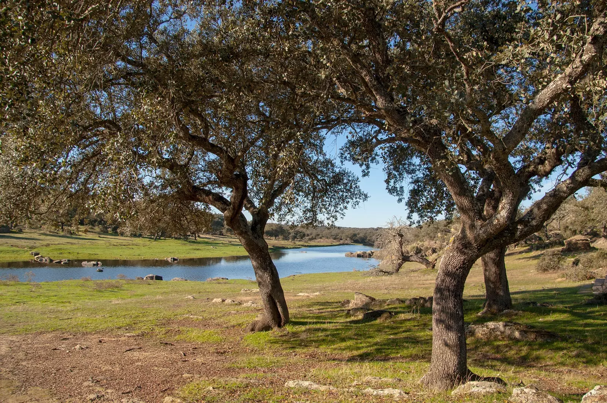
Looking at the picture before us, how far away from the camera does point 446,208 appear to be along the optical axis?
42.0 feet

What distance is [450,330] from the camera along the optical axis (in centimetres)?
660

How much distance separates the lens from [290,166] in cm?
868

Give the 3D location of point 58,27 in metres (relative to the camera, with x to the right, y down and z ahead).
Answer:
(-4.24, -3.01, 6.43)

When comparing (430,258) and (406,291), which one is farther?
(430,258)

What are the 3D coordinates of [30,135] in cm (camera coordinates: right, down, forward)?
(-537, -131, 733)

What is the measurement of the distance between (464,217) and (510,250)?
44977 millimetres

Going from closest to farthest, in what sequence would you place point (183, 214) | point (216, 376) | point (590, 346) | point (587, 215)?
point (216, 376)
point (590, 346)
point (183, 214)
point (587, 215)

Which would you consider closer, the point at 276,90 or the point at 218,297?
the point at 276,90

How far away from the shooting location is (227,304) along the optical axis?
18.4 m

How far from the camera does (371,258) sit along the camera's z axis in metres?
74.9

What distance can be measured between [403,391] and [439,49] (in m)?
7.87

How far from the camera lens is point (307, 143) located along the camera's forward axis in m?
9.74

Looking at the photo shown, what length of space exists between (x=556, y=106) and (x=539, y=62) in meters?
1.11

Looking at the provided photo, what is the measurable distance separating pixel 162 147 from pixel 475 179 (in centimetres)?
912

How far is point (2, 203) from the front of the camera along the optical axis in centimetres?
1044

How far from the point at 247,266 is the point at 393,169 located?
47.8 meters

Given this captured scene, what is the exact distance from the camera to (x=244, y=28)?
9.16 metres

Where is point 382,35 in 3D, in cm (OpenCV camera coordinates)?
(175, -372, 829)

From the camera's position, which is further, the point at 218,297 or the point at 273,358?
the point at 218,297

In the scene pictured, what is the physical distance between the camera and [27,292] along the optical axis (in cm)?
2200

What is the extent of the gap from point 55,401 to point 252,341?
218 inches

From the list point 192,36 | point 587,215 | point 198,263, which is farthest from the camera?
point 198,263
